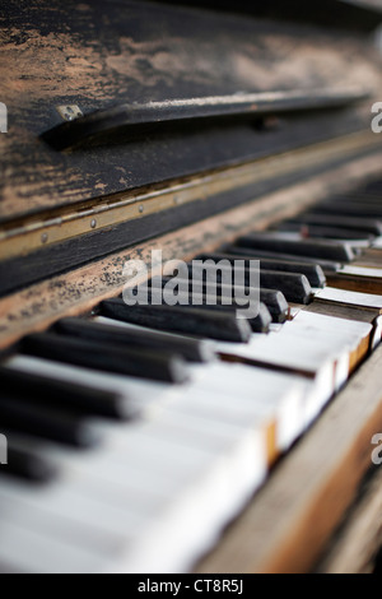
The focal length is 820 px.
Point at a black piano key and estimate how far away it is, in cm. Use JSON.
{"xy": [106, 357], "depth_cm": 40.6}
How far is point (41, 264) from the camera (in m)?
0.444
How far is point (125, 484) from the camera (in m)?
0.331
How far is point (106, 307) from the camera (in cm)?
47.6
